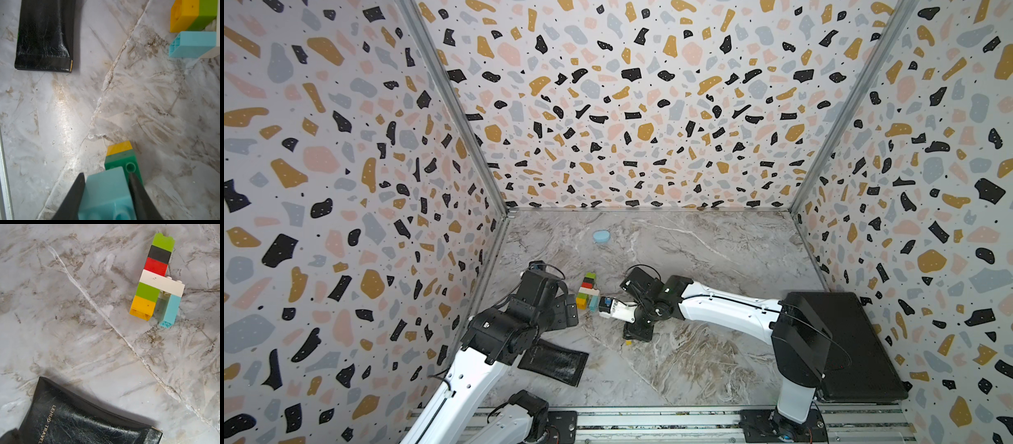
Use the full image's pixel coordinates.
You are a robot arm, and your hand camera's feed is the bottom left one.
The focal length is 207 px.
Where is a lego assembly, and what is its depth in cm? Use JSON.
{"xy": [155, 278], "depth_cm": 30.1}
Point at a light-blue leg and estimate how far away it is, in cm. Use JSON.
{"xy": [169, 308], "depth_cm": 29.5}
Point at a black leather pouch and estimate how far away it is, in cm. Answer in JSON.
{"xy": [87, 440], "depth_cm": 26.8}
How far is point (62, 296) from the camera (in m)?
0.321
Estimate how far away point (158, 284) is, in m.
0.300
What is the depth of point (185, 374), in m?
0.311
